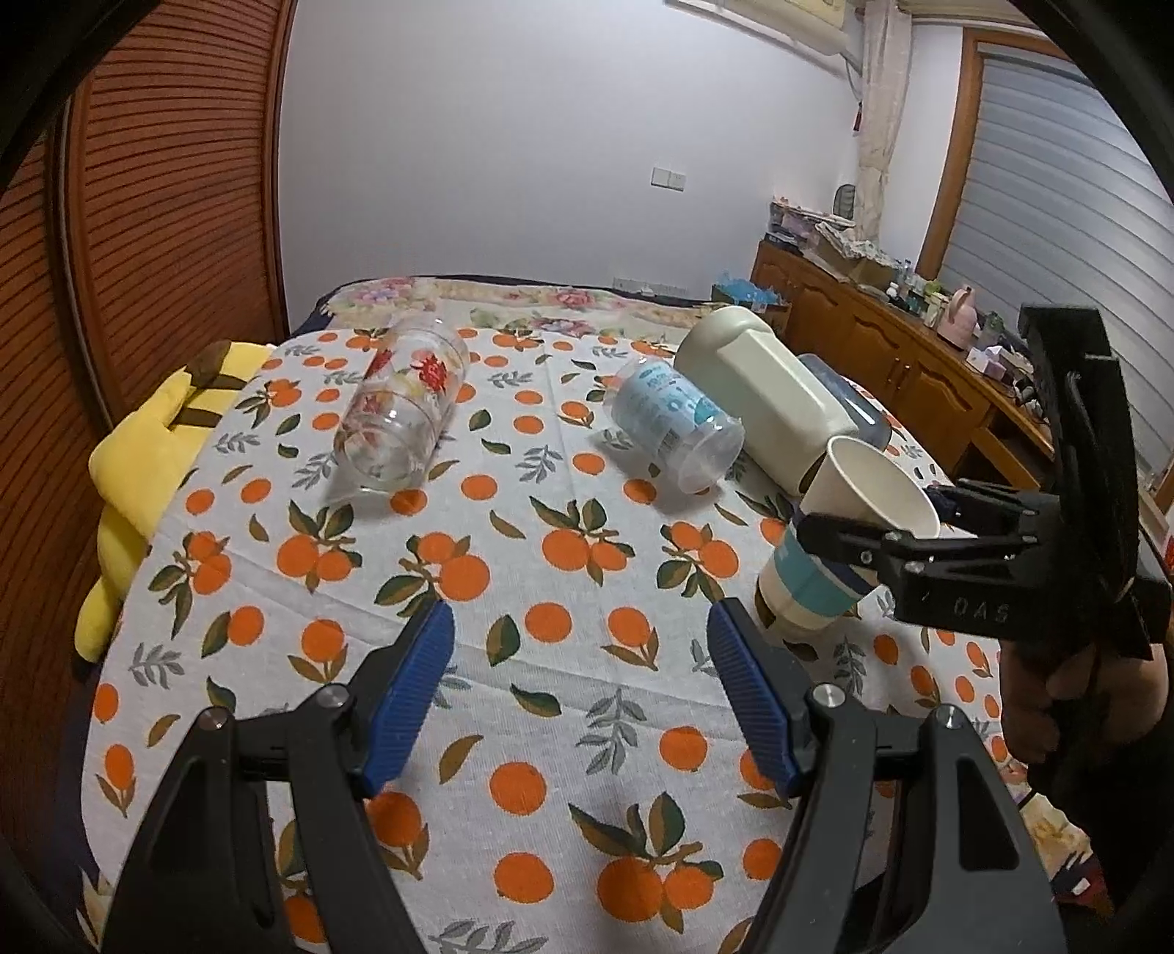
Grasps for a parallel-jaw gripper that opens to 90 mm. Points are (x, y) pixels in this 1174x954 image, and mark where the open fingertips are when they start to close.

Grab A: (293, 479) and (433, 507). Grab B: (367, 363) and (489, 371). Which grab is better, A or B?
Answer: B

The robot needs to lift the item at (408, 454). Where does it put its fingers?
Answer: [[351, 387], [472, 402]]

